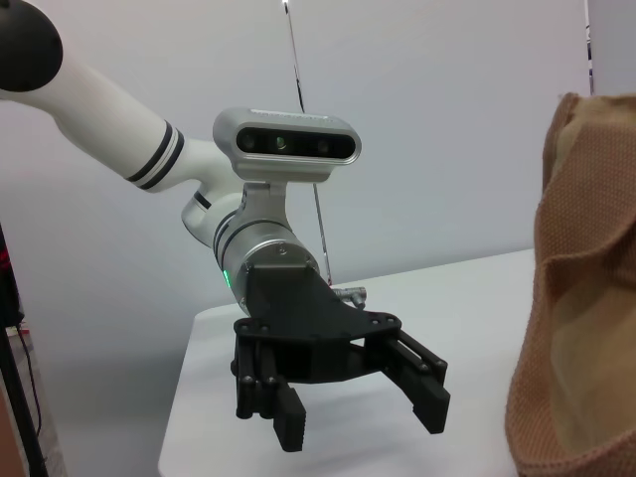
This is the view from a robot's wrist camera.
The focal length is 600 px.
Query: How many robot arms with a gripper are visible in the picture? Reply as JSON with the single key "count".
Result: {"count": 1}
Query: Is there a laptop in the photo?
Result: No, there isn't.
Query: Depth comparison between the spot at pixel [581, 299] and pixel [6, 447]: which is farther?
Result: Pixel [6, 447].
Query: Let me know the depth of the table at pixel [467, 299].
Result: 68 centimetres.
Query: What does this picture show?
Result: A white robot arm with a silver camera unit and a black gripper reaches over a white table, with brown woven fabric at the right edge.
